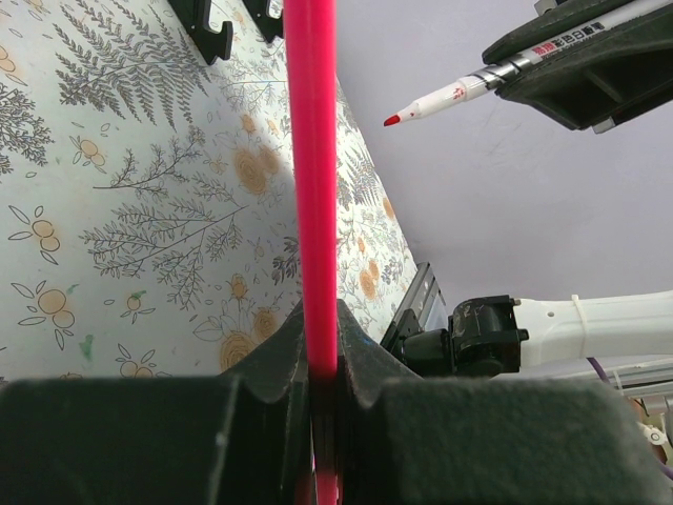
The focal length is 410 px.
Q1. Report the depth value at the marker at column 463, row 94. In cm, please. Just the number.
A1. 16.8

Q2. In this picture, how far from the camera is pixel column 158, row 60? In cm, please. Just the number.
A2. 31.2

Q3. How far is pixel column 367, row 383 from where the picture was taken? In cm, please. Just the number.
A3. 7.5

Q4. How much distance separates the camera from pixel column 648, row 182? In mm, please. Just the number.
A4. 623

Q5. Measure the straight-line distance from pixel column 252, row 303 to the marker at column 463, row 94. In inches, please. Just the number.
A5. 8.5

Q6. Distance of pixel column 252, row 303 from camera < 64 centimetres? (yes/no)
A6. Yes

